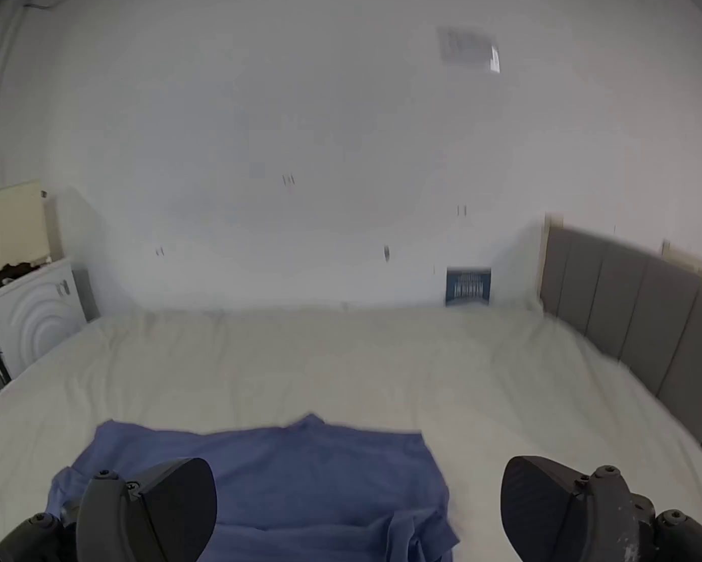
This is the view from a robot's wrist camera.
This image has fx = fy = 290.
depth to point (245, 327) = 888mm
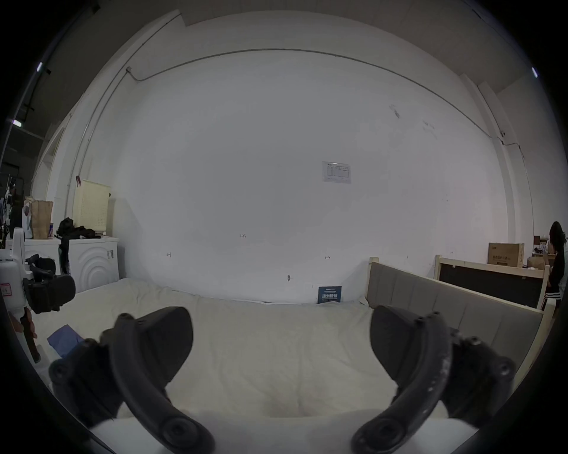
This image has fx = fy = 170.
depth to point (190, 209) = 1179mm
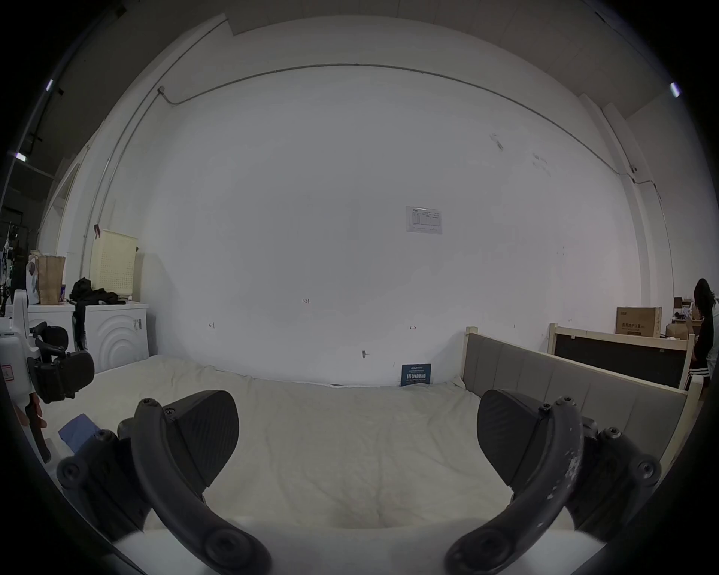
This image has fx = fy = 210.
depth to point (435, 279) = 1191mm
